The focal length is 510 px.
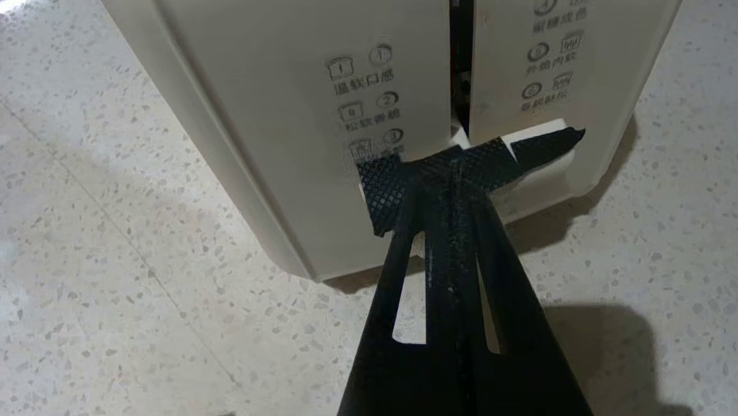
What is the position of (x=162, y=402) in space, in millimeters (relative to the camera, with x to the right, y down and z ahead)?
(-77, 72, 193)

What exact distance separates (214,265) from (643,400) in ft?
0.57

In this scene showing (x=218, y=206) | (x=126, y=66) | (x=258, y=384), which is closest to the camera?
(x=258, y=384)

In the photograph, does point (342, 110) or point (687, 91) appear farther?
point (687, 91)

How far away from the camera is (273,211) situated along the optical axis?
134 mm

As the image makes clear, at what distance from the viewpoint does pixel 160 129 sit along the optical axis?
24.9cm

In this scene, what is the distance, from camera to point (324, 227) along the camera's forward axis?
0.467 ft

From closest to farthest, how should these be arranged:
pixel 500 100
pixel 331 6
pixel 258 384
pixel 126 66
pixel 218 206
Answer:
pixel 331 6, pixel 500 100, pixel 258 384, pixel 218 206, pixel 126 66

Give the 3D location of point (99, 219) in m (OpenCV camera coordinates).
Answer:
(-0.117, 0.005, 0.230)

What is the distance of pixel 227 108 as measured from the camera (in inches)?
4.08

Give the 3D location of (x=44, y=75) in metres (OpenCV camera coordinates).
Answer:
(-0.166, -0.067, 0.272)

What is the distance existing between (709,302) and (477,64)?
161mm

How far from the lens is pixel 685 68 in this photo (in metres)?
0.25

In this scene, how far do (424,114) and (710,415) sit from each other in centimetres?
16.2

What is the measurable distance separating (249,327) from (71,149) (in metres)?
0.13

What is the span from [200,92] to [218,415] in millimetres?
134

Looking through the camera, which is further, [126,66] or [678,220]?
[126,66]

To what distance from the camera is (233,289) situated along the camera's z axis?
0.681 feet

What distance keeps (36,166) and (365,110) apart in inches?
8.18

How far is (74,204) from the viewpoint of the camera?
0.772 ft

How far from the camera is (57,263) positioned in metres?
0.22

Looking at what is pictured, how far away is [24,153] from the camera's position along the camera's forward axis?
0.825 ft

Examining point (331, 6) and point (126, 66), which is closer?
point (331, 6)
